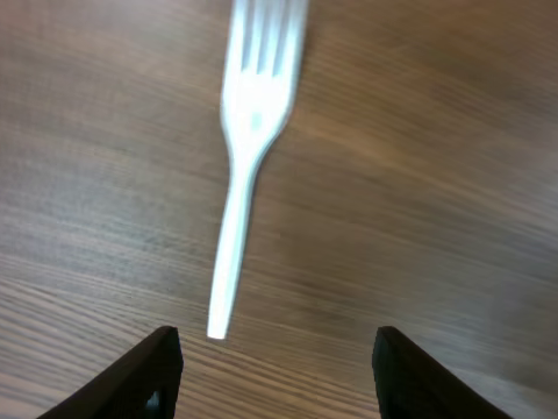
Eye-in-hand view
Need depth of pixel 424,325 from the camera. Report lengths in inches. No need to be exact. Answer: 8
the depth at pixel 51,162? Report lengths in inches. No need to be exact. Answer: 7
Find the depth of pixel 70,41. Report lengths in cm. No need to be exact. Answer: 15
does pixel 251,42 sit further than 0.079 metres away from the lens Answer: Yep
